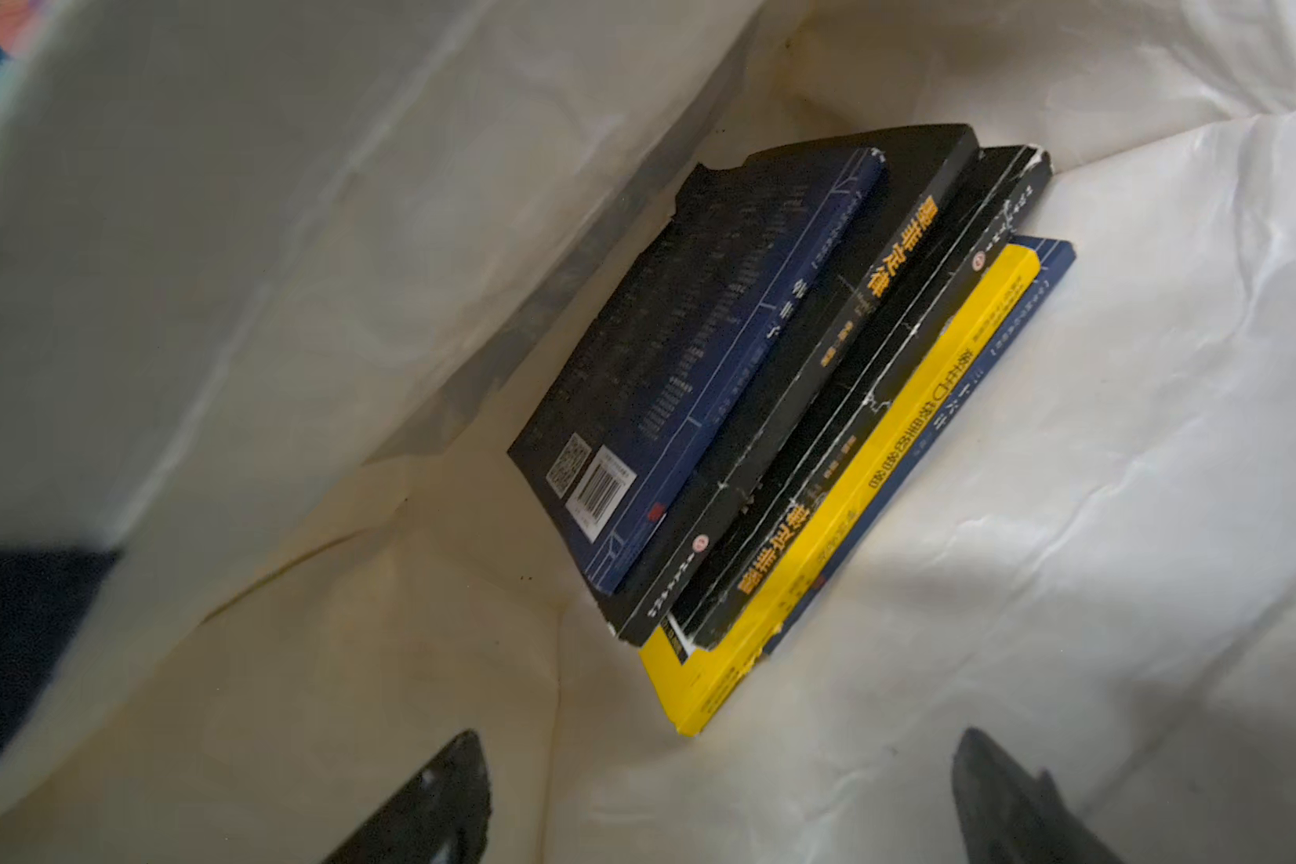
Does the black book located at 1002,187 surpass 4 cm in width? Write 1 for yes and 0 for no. 0
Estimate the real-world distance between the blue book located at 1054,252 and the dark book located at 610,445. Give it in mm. 172 mm
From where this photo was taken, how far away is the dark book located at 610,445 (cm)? 22.1 cm
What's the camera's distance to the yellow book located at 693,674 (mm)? 191 mm
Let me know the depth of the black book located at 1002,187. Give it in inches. 7.0 in
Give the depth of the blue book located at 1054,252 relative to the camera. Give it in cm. 17.6 cm
